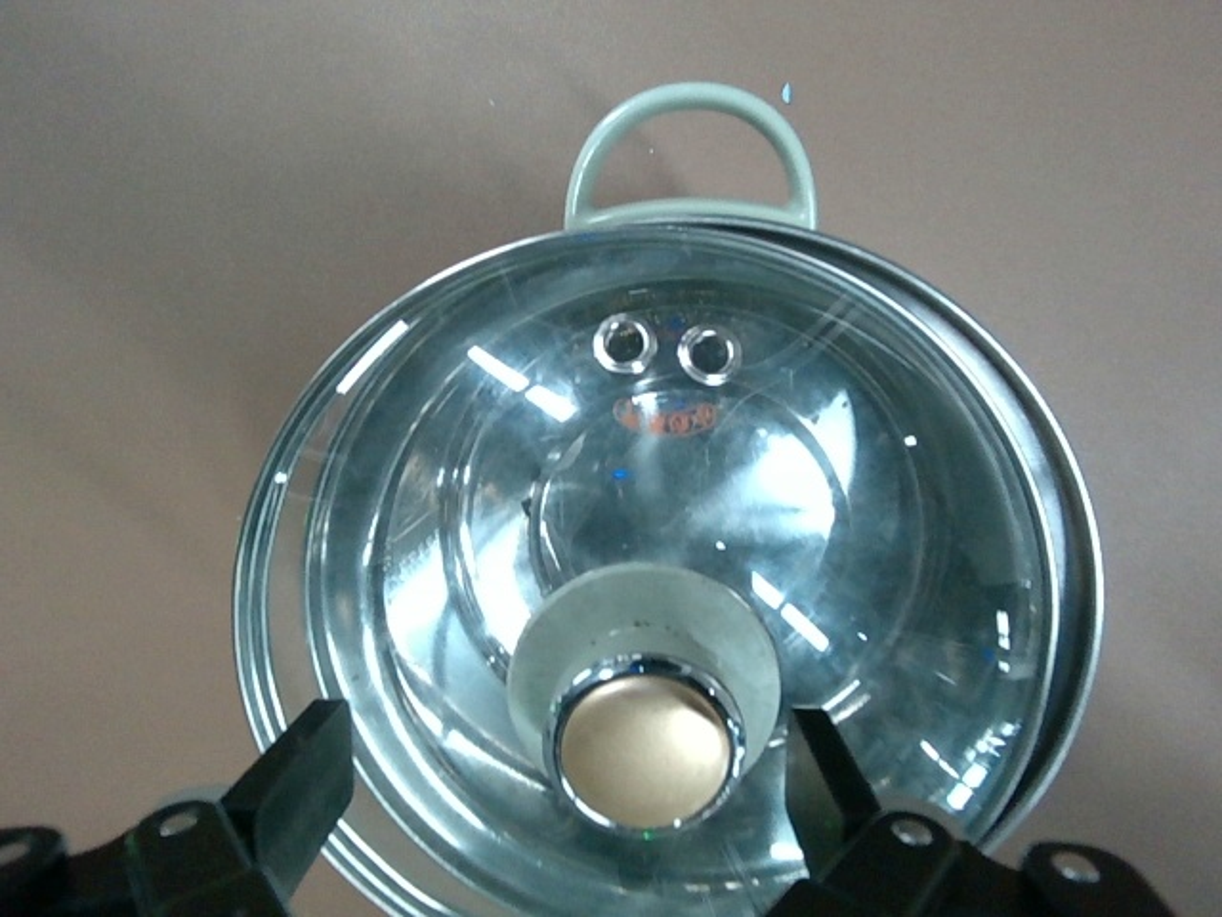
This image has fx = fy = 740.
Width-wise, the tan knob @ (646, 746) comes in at 1.5 inches.
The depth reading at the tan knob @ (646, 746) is 6.2 inches.
